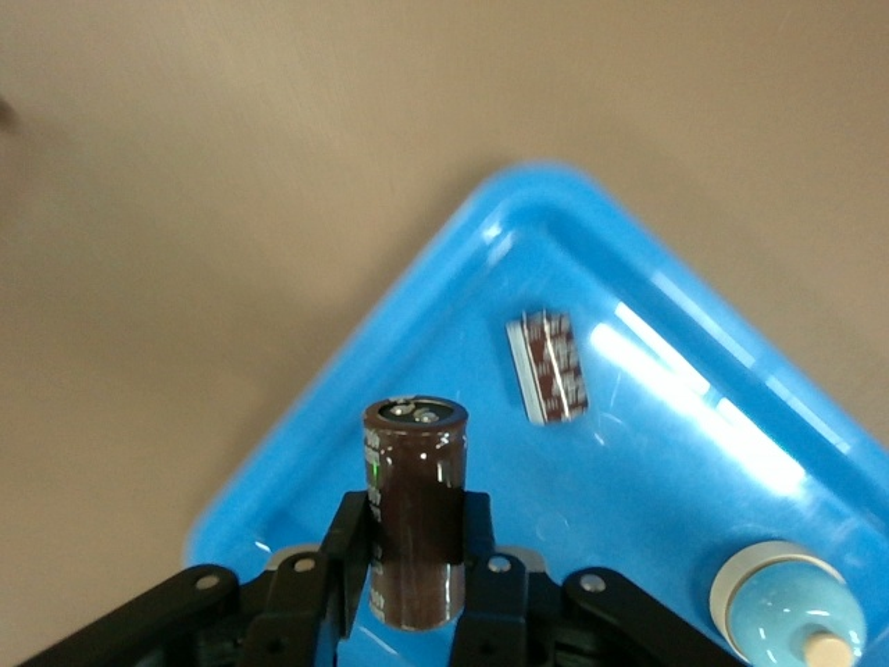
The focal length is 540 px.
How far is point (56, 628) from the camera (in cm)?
28.5
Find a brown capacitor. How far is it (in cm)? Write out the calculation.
Location: (414, 437)
Opposite edges: (416, 398), (416, 630)
Apparent size = 630 - 398 = 232 px
Real size: about 6.5 cm
Depth = focal length * real size / apparent size = 540 * 6.5 / 232 = 15.1 cm
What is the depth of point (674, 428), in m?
0.27
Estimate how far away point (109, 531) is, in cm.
27.8
